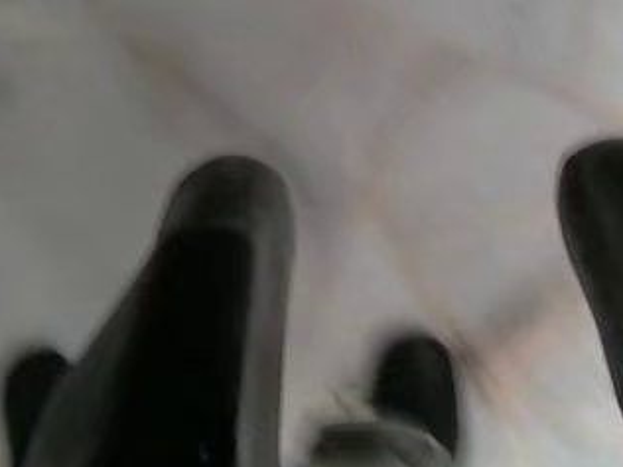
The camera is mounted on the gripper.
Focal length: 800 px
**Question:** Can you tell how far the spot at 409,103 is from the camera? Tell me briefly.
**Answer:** The spot at 409,103 sits about 622mm away.

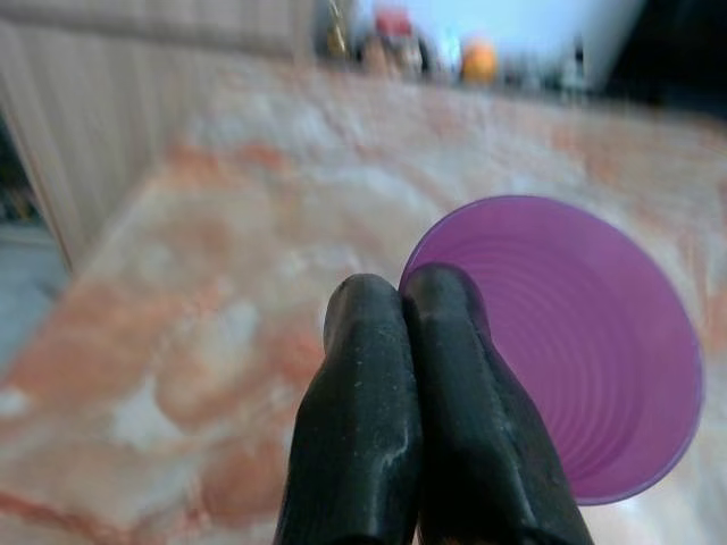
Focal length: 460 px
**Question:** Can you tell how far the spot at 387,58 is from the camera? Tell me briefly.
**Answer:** The spot at 387,58 sits about 1204mm away.

